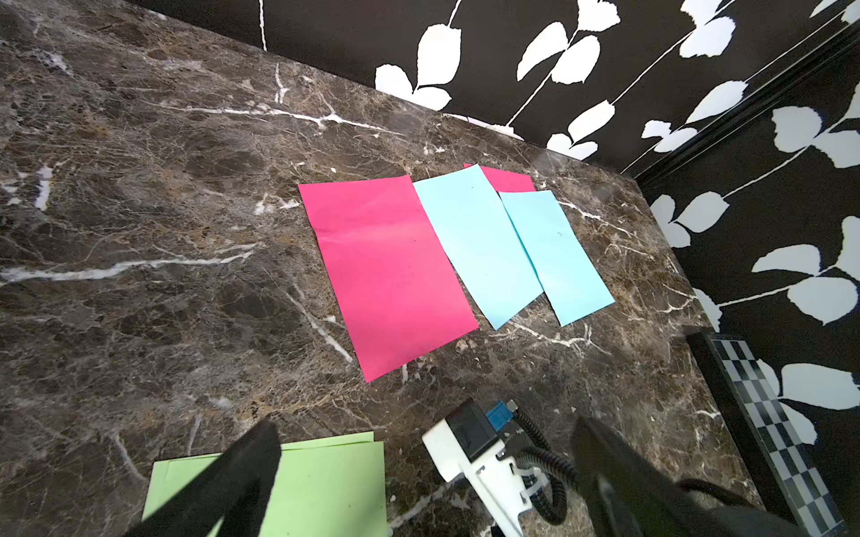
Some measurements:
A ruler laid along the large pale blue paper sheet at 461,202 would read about 21 centimetres.
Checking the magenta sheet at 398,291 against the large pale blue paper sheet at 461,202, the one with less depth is the magenta sheet.
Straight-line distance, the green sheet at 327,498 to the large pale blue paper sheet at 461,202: 35 centimetres.
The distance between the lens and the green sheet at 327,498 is 22 centimetres.
